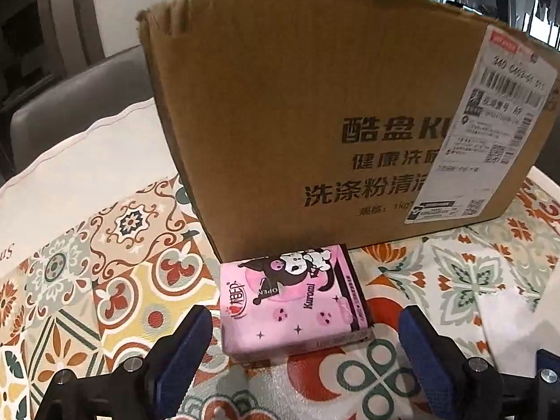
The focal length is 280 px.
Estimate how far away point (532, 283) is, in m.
0.16
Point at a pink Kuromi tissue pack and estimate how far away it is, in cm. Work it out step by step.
Location: (297, 299)
Edge pixels: (220, 315), (362, 292)
Size in pixels = sqrt((362 - 220)^2 + (315 - 292)^2) = 144 px
Real size ≈ 6.9 cm
Distance from the camera = focal length * real size / size in pixels = 280 * 6.9 / 144 = 13.4 cm
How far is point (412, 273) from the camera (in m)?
0.17
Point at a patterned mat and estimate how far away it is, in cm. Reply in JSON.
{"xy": [84, 290], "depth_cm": 15.7}
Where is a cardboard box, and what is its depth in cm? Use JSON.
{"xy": [317, 110], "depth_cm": 9.5}
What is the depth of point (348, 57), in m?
0.08
